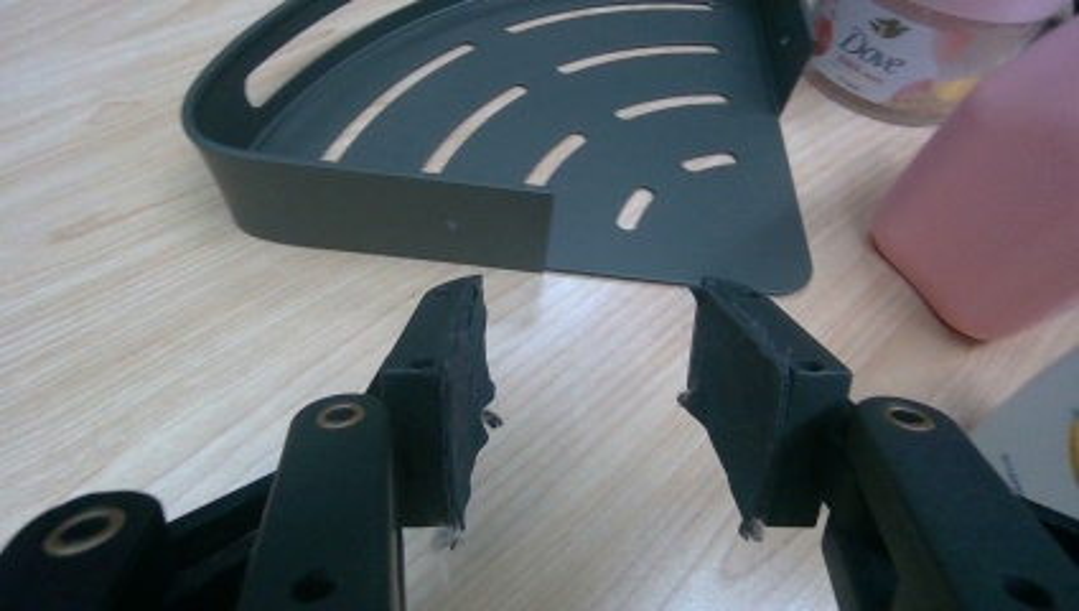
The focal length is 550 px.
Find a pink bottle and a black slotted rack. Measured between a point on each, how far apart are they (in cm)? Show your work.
Pink bottle: at (975, 222), depth ≈ 17.4 cm
Black slotted rack: at (517, 133), depth ≈ 24.0 cm
Offset across the image ≈ 15.6 cm
Depth offset = 24.0 − 17.4 = 6.6 cm
Total distance = √(offset across the image² + depth offset²) = √(15.6² + 6.6²) = 16.9 cm
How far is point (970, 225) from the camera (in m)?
0.176
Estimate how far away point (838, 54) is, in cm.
25.4
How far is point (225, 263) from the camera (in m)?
0.193
